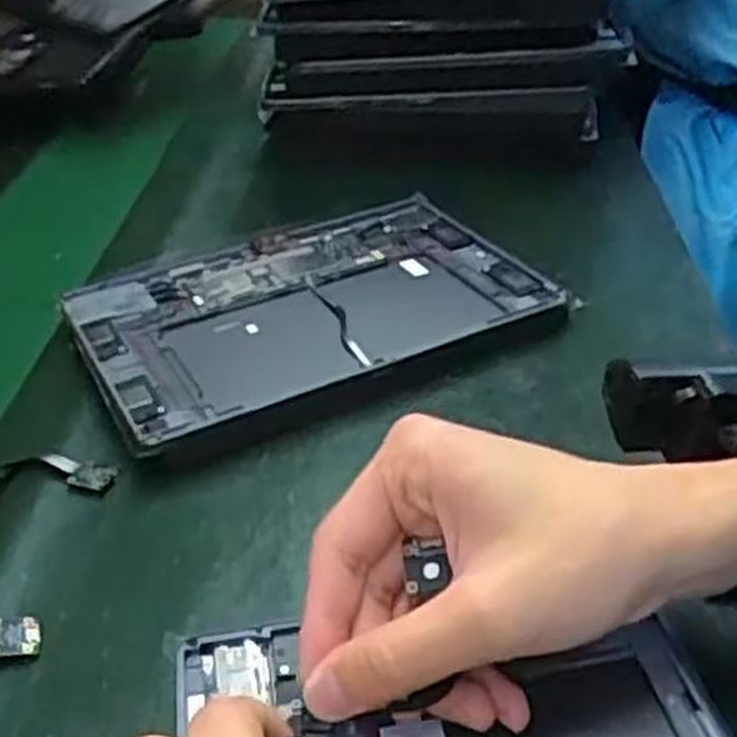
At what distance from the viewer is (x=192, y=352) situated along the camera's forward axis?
512mm

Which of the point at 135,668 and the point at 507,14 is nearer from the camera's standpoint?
the point at 135,668

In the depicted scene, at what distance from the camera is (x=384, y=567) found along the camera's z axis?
31.5 cm

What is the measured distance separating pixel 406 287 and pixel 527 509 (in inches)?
11.56

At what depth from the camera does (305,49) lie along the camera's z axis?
727mm

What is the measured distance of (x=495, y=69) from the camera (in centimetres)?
71.2

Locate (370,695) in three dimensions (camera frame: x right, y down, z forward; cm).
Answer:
(0.0, 9.8, 28.4)

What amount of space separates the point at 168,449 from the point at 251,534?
64 millimetres

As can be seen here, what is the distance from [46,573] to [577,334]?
0.302m

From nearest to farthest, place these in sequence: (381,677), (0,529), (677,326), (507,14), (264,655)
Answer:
1. (381,677)
2. (264,655)
3. (0,529)
4. (677,326)
5. (507,14)

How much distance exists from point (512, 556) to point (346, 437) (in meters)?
0.200

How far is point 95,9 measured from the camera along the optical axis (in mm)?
874

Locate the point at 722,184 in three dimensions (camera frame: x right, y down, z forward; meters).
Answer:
(0.335, -0.175, 0.903)

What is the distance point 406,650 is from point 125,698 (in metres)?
0.135

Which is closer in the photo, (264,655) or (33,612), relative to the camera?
(264,655)

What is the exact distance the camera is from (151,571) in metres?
0.403

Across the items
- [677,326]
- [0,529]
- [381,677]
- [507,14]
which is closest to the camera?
[381,677]

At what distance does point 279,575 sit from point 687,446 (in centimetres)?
17.3

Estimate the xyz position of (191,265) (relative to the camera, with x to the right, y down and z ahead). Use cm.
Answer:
(-11.2, -6.5, 59.1)

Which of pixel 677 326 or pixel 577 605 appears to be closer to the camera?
pixel 577 605

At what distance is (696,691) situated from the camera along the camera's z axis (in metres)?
0.314

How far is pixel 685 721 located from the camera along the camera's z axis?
30.5cm

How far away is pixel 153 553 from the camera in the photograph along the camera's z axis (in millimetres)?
411
